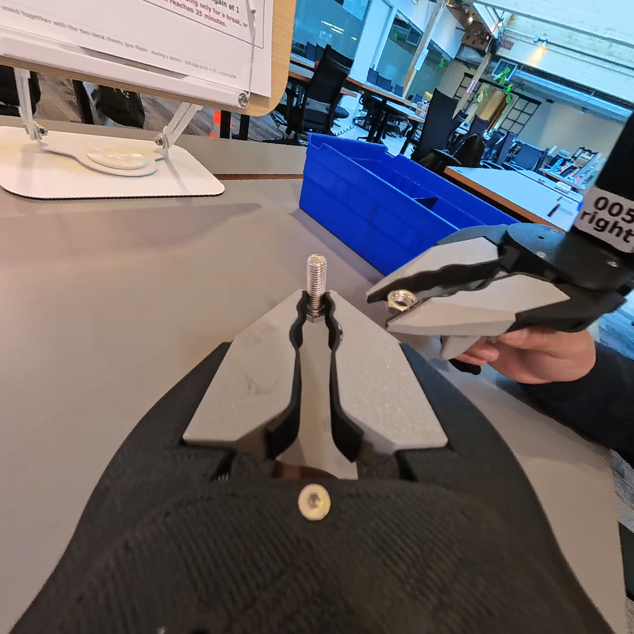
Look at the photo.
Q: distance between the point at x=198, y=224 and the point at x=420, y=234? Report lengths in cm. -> Roughly 25.9 cm.
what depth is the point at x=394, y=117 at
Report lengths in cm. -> Around 463.5 cm.
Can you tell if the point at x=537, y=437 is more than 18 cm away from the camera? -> Yes.
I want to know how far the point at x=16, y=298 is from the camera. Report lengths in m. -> That's 0.184 m.
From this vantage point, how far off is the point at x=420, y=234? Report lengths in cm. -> 30.7 cm from the camera.
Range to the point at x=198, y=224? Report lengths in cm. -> 31.5 cm or so.
